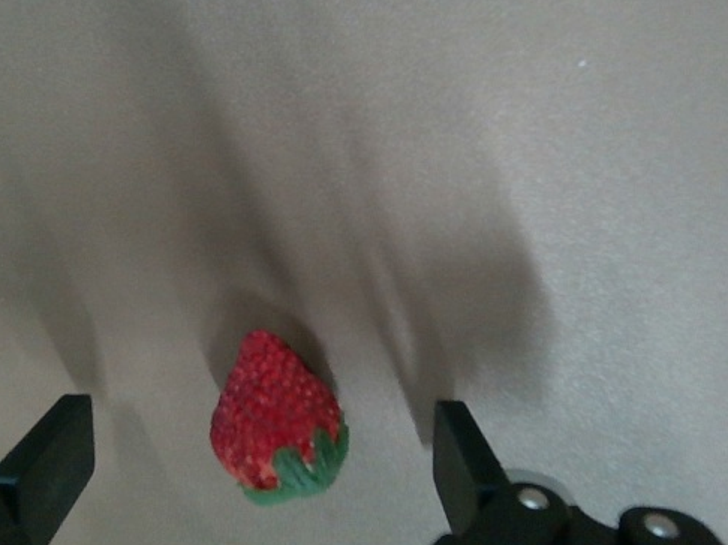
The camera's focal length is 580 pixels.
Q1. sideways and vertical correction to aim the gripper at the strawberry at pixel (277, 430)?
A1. right by 0.005 m, then up by 0.014 m

